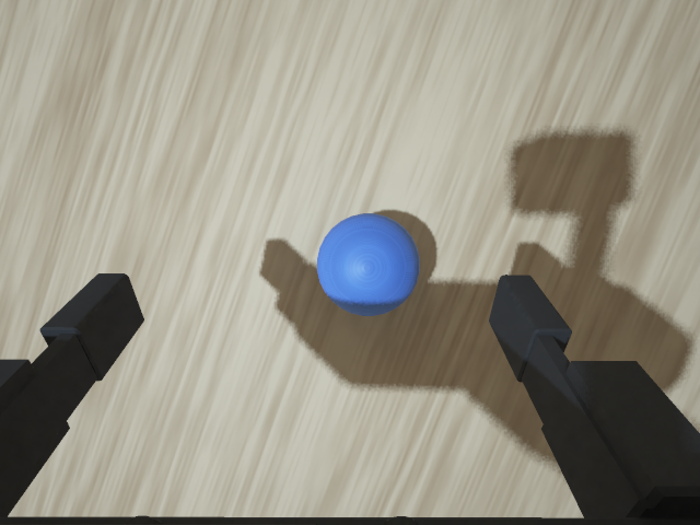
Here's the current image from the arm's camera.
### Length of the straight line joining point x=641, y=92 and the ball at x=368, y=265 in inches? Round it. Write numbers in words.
six inches

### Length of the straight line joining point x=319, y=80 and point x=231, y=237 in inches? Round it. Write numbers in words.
three inches

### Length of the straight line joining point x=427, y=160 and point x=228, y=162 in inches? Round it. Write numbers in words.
four inches

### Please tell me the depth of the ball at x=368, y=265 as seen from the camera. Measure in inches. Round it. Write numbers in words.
five inches

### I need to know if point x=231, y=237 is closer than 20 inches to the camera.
yes

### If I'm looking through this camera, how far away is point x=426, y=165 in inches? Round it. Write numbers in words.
seven inches

